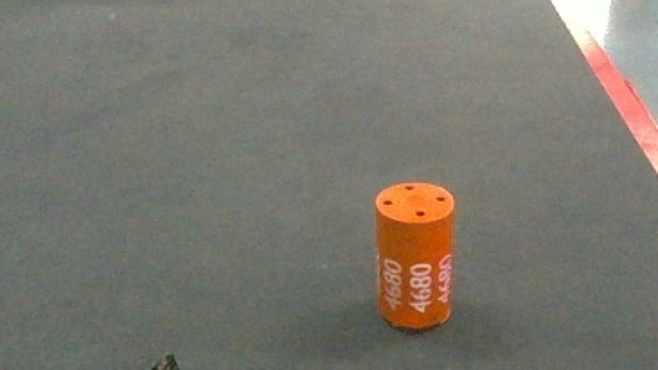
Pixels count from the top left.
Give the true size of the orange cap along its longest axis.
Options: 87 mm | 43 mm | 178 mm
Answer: 87 mm
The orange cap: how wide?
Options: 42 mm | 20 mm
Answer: 42 mm
